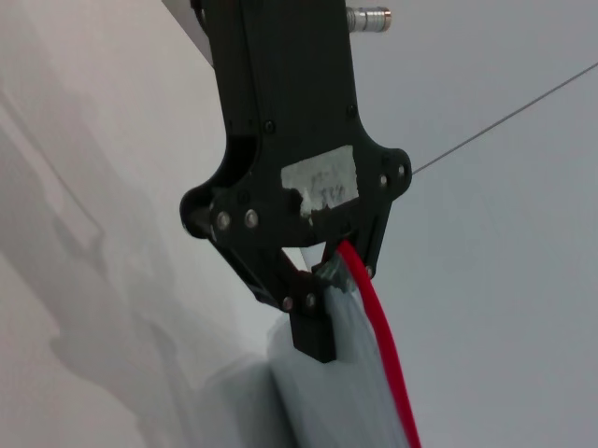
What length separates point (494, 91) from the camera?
0.589m

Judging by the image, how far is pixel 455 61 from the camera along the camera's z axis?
2.040 ft

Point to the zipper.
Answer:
(388, 365)

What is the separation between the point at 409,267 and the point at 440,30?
0.889 feet

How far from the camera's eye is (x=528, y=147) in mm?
556

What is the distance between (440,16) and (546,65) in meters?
0.141

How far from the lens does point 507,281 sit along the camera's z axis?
53.7cm

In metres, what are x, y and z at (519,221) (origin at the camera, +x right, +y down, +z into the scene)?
(0.204, -0.004, 0.544)

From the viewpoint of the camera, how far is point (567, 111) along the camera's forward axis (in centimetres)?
54.2

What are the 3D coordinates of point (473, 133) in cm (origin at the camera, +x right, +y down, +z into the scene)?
(17.5, -9.7, 59.3)

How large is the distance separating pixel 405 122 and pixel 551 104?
0.151m

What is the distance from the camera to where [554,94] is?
55.4 cm

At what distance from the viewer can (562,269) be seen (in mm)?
511

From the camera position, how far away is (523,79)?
1.884ft

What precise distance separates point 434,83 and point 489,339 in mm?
284
